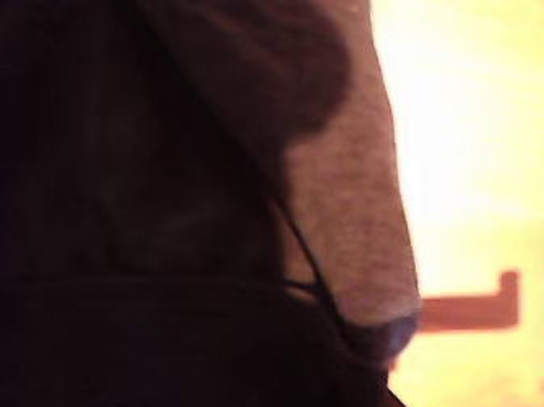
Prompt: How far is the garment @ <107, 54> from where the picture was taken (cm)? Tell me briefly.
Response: The garment @ <107, 54> is at a depth of 20.6 cm.

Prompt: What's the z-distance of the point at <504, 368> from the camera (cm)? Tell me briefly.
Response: In this image, the depth of the point at <504, 368> is roughly 23.5 cm.

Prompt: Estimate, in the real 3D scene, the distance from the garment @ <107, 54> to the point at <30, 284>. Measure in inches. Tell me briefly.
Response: distance from the garment @ <107, 54> to the point at <30, 284> is roughly 2.6 in

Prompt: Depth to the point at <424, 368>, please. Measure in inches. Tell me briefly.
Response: The point at <424, 368> sits 9.2 in from the camera.

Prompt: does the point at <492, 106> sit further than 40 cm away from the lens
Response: No

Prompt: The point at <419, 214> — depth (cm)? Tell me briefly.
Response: The camera is separated from the point at <419, 214> by 22.9 cm.

